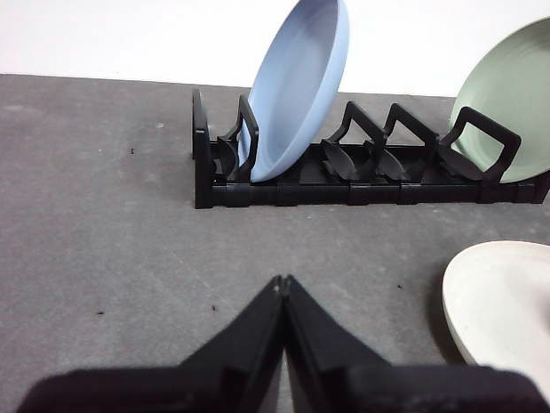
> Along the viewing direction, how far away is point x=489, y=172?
roughly 45.3 cm
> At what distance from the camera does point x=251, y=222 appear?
roughly 37.4 cm
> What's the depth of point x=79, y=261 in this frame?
roughly 30.6 cm
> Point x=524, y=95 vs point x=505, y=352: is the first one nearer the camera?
no
